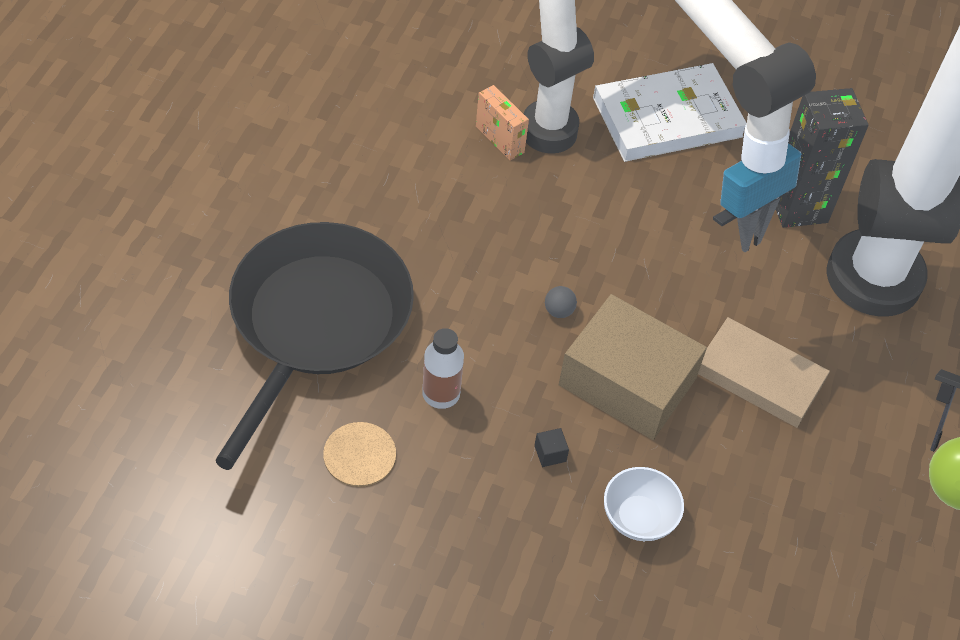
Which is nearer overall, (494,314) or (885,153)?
(494,314)

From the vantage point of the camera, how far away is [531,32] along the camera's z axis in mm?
2259

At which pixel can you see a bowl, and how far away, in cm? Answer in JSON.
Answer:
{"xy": [643, 503], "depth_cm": 178.9}

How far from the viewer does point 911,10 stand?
7.692 ft

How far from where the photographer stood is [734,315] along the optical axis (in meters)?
1.97

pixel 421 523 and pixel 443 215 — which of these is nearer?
pixel 421 523

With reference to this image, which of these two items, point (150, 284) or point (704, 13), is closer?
point (704, 13)

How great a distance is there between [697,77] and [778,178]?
0.49m

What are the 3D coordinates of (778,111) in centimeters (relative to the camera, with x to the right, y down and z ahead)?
(34.0, -23.7, 164.9)

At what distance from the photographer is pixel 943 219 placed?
1.84 m

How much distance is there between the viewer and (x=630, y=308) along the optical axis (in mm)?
1871

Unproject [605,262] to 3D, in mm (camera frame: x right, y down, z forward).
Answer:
(174, -80, 2007)

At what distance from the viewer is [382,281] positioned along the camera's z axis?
1.96 m

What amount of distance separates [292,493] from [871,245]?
0.83 m

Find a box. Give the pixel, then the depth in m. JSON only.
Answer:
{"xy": [502, 122], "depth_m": 2.064}

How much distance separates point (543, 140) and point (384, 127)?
0.23m

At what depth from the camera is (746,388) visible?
187.2cm

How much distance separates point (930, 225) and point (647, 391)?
42.4 centimetres

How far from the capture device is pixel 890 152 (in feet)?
7.09
